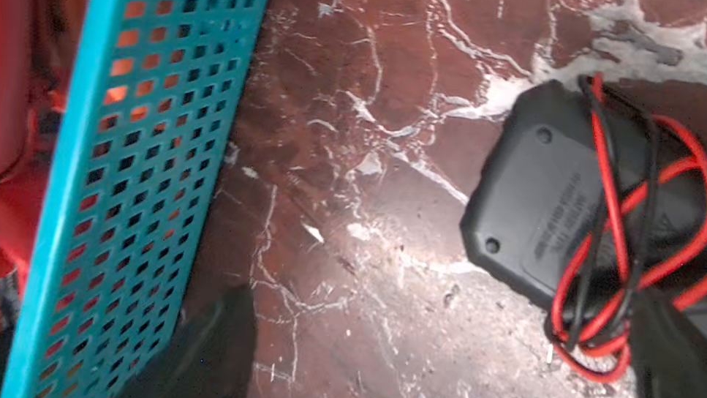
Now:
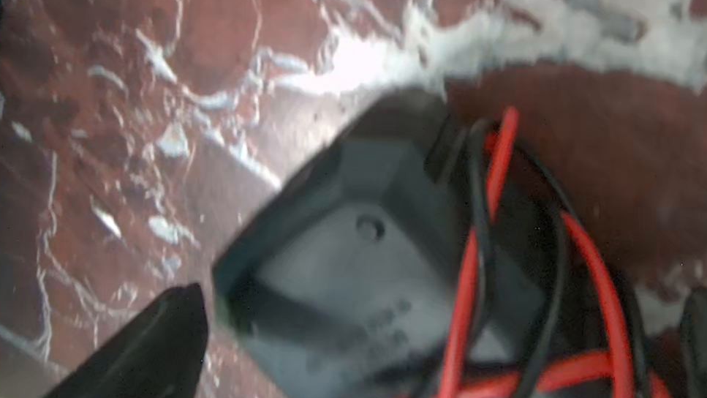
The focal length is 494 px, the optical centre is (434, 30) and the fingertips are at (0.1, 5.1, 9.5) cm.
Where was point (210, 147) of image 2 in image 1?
[398, 165]
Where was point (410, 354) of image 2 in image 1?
[590, 208]
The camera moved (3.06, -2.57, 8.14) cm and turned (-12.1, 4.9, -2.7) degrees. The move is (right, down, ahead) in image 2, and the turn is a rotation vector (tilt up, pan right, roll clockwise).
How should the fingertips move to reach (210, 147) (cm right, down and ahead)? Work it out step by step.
Match in image 1: (398, 165)
Lens distortion: small
Without the rotation = (398, 165) rotated by (12.1, -4.9, 2.7) degrees = (353, 55)
Shift in x = 353 − 210 = 143 px
Pixels from centre = 353 − 434 = -81 px
Depth = (focal length × move right − pixels from centre × move ahead) / shift = (494 × 3.06 − (-81) × 8.14) / 143 = (1511.64 − (-659.34)) / 143 = 2170.98 / 143 = 15.2 cm
Right of the camera ≈ -6.9 cm
Down from the camera ≈ 3.3 cm
From the fingertips = (right, down, depth) − fingertips = (-6.9, 3.3, 15.2) − (0.1, 5.1, 9.5) = (-7.0, -1.8, 5.7) cm
Would closing now pinch that exact spot? no
